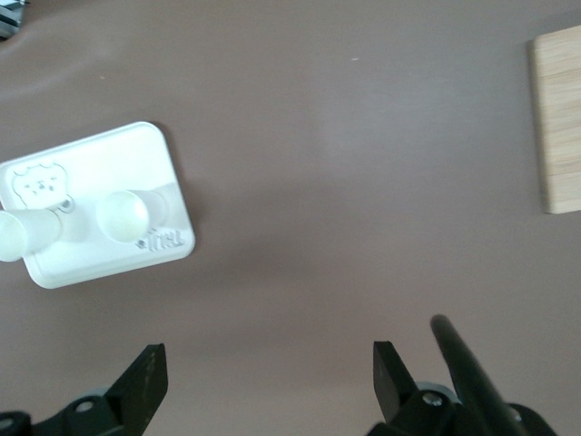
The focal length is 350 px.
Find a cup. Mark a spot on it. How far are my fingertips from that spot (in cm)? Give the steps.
Where the fingertips would meet: pixel (269, 347), depth ≈ 16.4 cm
Cup: pixel (29, 231), depth ≈ 50.8 cm
Ahead = object depth - fingertip depth = 50.8 - 16.4 = 34.4 cm
Right of the fingertips ≈ -37.4 cm
Down from the fingertips ≈ -4.3 cm
Straight-line distance = √(ahead² + right² + down²) = √(34.4² + (-37.4)² + (-4.3)²) = 51.0 cm
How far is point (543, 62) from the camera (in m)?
0.457
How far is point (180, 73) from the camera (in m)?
0.522
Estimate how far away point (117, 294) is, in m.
0.601
